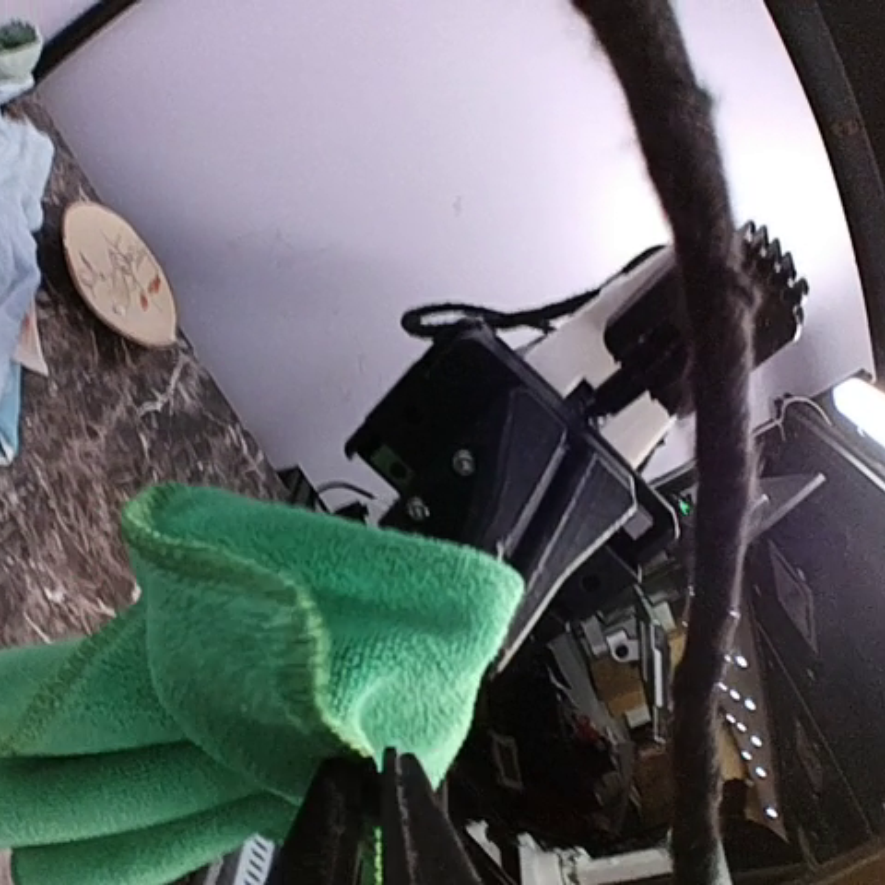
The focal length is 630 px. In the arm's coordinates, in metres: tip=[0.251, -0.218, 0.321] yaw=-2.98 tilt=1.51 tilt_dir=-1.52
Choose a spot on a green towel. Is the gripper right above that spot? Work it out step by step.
Green towel: at (141, 782)
Where the gripper would land: (81, 836)
Error right in the picture: about -0.002 m
Error up in the picture: about 0.010 m
Picture right, in the arm's axes = (cos(yaw), sin(yaw)) = (cos(-2.98), sin(-2.98)) = (-0.987, -0.161)
Picture up, in the arm's axes = (-sin(yaw), cos(yaw)) = (0.161, -0.987)
Move = error right * picture right + error up * picture up = -0.002 * (-0.987, -0.161) + 0.010 * (0.161, -0.987) = (0.004, -0.010) m
Goal = tip + move = (0.251, -0.218) + (0.004, -0.010) = (0.255, -0.228) m
Length of the move = sqrt(0.004^2 + (-0.010)^2) = 0.011 m
Lined up (within 0.02 m)? 0.011 < 0.02, so yes
